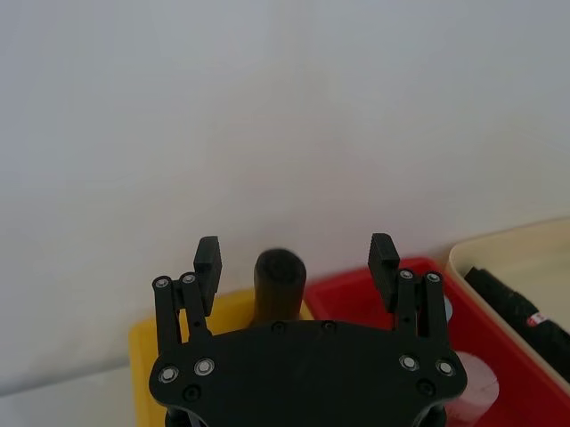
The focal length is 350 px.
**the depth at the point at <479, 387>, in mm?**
307 mm

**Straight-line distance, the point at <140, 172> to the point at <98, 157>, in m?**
0.03 m

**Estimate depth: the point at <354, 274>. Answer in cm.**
44 cm

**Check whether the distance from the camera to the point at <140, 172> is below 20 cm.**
No

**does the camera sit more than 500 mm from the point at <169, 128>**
No

